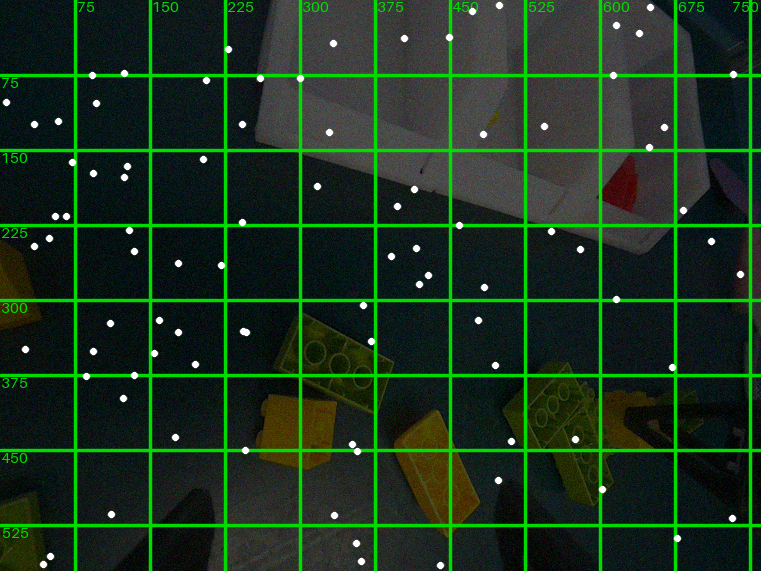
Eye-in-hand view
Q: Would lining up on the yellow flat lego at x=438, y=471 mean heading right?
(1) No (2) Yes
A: (2)
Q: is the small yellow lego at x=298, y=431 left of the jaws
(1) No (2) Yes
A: (2)
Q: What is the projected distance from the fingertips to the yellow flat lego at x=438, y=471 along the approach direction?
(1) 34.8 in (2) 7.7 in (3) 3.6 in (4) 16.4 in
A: (3)
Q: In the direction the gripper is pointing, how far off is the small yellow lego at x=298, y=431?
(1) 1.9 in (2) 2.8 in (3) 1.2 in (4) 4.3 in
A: (2)
